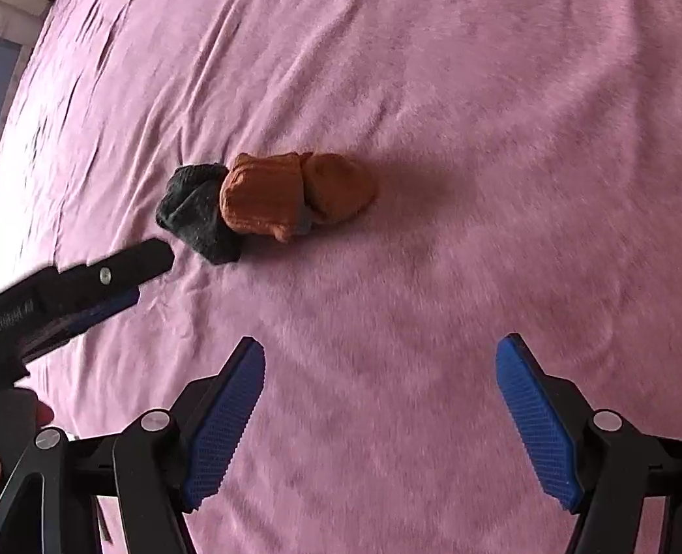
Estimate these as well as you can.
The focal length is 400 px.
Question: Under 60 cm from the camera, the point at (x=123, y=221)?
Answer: Yep.

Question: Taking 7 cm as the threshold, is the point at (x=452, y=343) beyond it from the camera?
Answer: Yep.

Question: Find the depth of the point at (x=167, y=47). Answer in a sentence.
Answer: The camera sees the point at (x=167, y=47) at a depth of 34.1 cm.

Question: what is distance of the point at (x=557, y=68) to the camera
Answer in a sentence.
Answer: Relative to the camera, the point at (x=557, y=68) sits at a depth of 15.6 cm.

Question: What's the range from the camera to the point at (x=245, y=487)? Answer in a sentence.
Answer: The point at (x=245, y=487) has a depth from the camera of 25.0 cm.

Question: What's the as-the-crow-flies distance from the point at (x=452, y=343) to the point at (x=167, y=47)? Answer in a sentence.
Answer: The actual distance between the point at (x=452, y=343) and the point at (x=167, y=47) is close to 39.2 cm.

